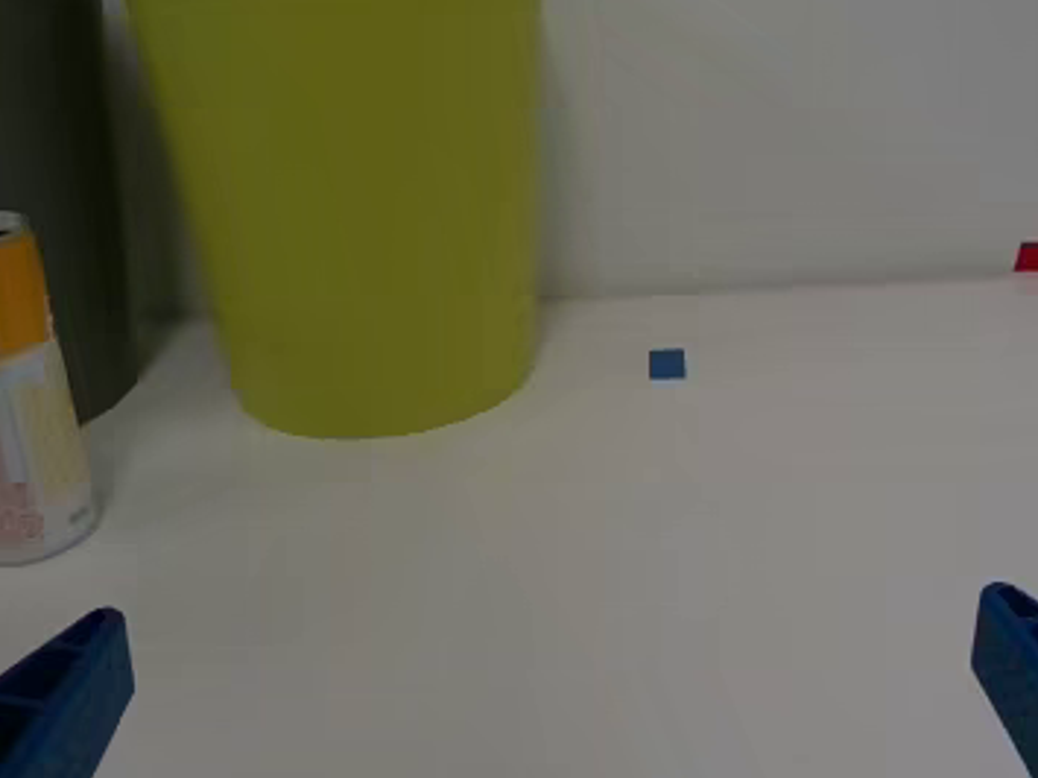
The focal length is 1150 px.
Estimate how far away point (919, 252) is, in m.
0.695
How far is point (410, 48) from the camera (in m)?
0.472
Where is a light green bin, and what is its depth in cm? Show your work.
Location: (361, 174)
Endpoints: (186, 198), (536, 172)
Size in pixels = sqrt((536 - 186)**2 + (198 - 172)**2) = 351 px
Physical size ~ 16.3 cm
Depth = focal length * physical size / size in pixels = 1150 * 16.3 / 351 = 53.4 cm
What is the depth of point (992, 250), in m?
0.694
